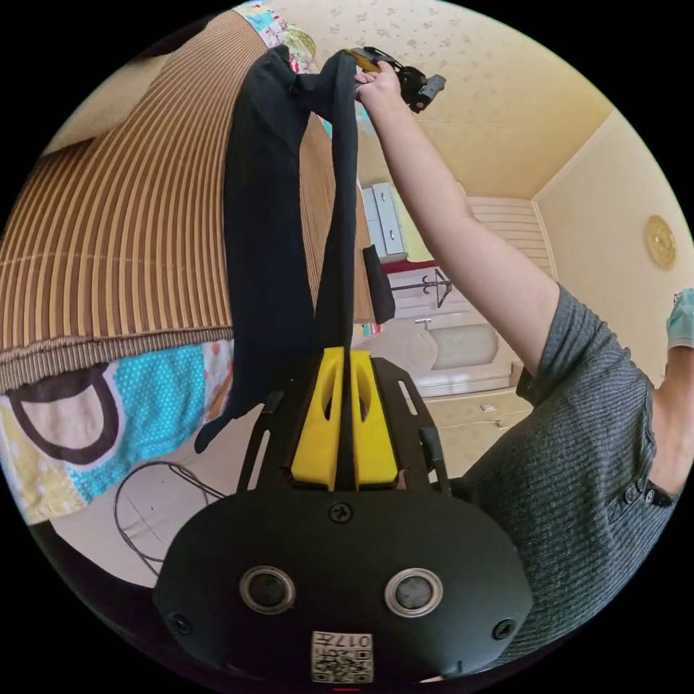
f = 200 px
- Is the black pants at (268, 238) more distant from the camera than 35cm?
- No
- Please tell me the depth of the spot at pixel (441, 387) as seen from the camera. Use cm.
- 259.3cm
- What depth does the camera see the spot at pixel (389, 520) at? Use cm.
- 4.4cm
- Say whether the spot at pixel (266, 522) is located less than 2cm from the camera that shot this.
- No
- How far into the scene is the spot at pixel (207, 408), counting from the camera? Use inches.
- 5.7in
